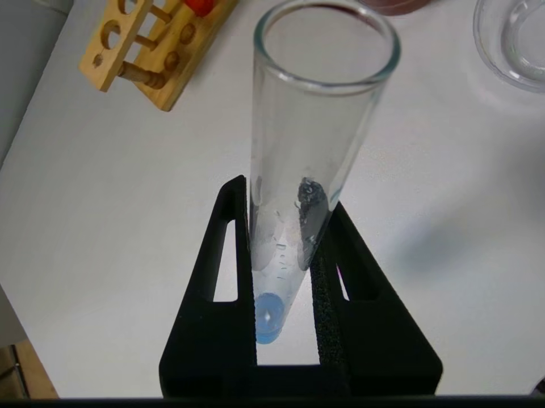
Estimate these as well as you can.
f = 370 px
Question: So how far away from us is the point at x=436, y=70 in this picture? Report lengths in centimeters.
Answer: That's 25.9cm.

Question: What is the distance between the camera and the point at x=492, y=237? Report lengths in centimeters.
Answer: Depth: 24.6cm.

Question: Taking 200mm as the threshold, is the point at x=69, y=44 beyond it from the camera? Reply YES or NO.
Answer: YES

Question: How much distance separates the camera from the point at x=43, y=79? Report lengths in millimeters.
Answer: Somewhere near 465mm.

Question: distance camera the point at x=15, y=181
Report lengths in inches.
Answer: Depth: 19.9in.

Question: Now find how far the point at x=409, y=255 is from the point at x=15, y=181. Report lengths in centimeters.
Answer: About 53.5cm.

